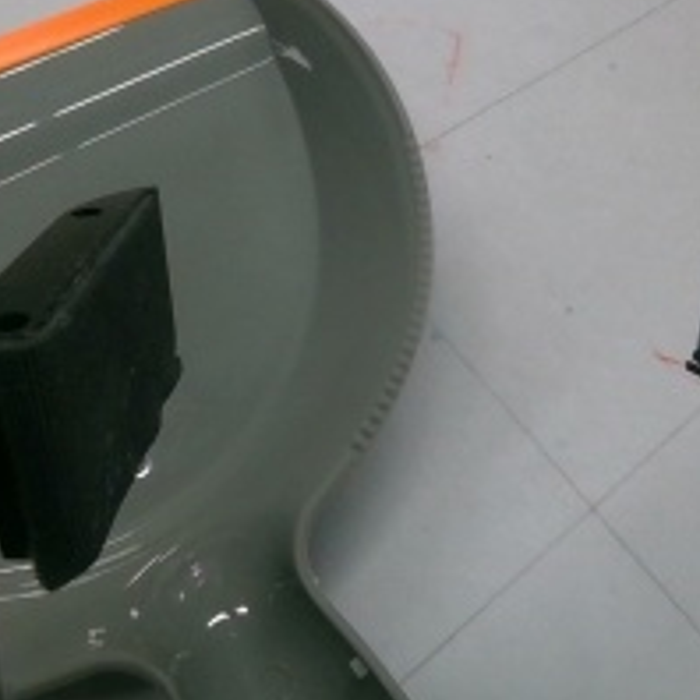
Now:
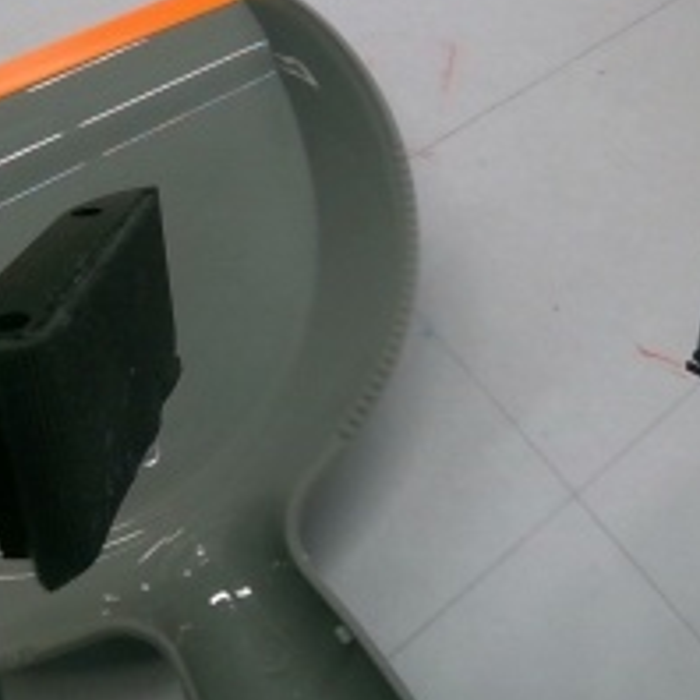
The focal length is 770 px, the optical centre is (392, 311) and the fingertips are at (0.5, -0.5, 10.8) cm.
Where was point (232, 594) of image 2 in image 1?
[231, 613]
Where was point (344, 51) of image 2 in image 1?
[351, 37]
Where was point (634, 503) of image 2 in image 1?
[654, 517]
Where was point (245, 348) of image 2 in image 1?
[245, 349]
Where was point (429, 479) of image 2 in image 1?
[440, 491]
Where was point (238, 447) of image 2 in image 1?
[238, 456]
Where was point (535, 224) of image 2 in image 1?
[546, 222]
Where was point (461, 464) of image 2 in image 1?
[473, 476]
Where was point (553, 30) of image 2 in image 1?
[561, 21]
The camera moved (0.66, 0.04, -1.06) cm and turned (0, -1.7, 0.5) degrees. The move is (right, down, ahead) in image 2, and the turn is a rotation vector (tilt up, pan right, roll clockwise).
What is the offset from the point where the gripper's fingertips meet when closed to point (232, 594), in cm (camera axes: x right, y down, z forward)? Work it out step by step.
Same point in image 1: (231, 613)
Lens distortion: small
Without the rotation = (231, 613) rotated by (0, 1.7, -0.5) degrees = (257, 613)
Parallax in x = 257 - 232 = 25 px
Pixels from centre = 257 - 392 = -135 px
Depth = (focal length * move right - pixels from centre * move ahead) / parallax = (770 * 0.66 - (-135) * (-1.06)) / 25 = (508.2 - 143.1) / 25 = 365.1 / 25 = 14.6 cm
Right of the camera = (x - centre x) * depth / focal length = (232 - 392) * 14.6 / 770 = -3.0 cm
Down from the camera = (y - centre y) * depth / focal length = (594 - 311) * 14.6 / 770 = 5.4 cm
From the fingertips = (right, down, depth) - fingertips = (-3.0, 5.4, 14.6) - (0.5, -0.5, 10.8) = (-3.5, 5.9, 3.8) cm
Is that point where the fingertips would close? no
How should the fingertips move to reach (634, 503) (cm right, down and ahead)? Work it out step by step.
Same point in image 1: (654, 517)
Lens distortion: small
Without the rotation = (654, 517) rotated by (0, 1.7, -0.5) degrees = (682, 517)
Parallax in x = 682 - 634 = 48 px
Pixels from centre = 682 - 392 = 290 px
Depth = (focal length * move right - pixels from centre * move ahead) / parallax = (770 * 0.66 - 290 * (-1.06)) / 48 = (508.2 - (-307.4)) / 48 = 815.6 / 48 = 17.0 cm
Right of the camera = (x - centre x) * depth / focal length = (634 - 392) * 17.0 / 770 = 5.3 cm
Down from the camera = (y - centre y) * depth / focal length = (503 - 311) * 17.0 / 770 = 4.2 cm
From the fingertips = (right, down, depth) - fingertips = (5.3, 4.2, 17.0) - (0.5, -0.5, 10.8) = (4.8, 4.7, 6.2) cm
Is that point where the fingertips would close? no
